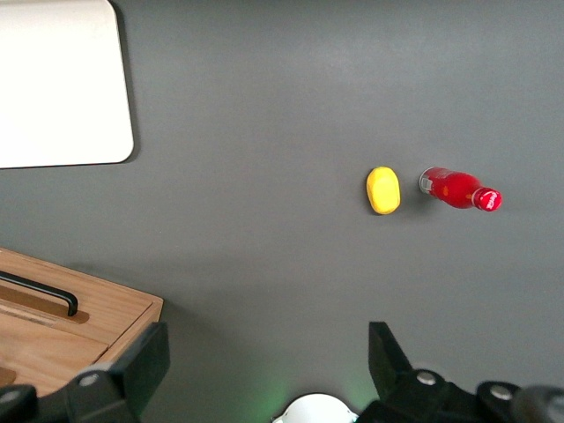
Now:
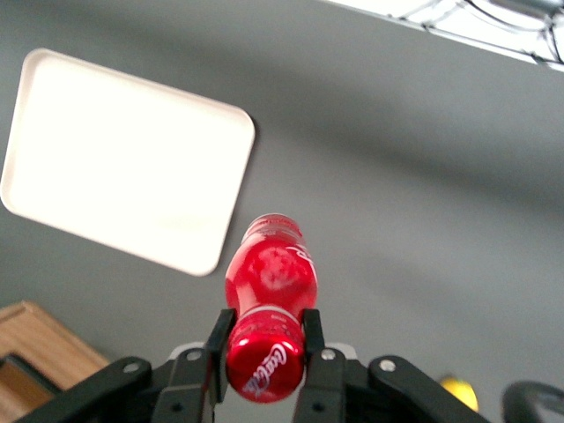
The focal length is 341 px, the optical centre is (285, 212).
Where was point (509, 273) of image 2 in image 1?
[378, 49]
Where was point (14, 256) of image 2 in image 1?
out of view
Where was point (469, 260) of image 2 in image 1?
[339, 51]
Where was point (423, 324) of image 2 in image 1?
[323, 125]
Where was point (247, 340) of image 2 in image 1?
moved
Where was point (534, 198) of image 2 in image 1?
out of view
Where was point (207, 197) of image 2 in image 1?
[97, 86]
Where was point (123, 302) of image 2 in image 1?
[69, 209]
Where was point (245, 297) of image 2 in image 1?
moved
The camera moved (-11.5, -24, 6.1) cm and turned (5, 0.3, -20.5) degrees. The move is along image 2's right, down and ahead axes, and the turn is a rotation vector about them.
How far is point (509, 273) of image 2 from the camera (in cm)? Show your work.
In image 1: (378, 49)
Lens distortion: small
Corrected for the turn = (378, 49) rotated by (-5, -0.3, 20.5) degrees = (417, 124)
Shift in y = 124 - 273 = -149 px
Pixels from centre = 124 - 212 = -88 px
Depth = (focal length * move down - pixels from centre * move ahead) / shift = (341 * (-24) - (-88) * 6.1) / (-149) = (-8184 - (-536.8)) / (-149) = -7647.2 / (-149) = 51.3 cm
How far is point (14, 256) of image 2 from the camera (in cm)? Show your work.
In image 1: out of view, so can't triangulate
Depth: about 56.3 cm
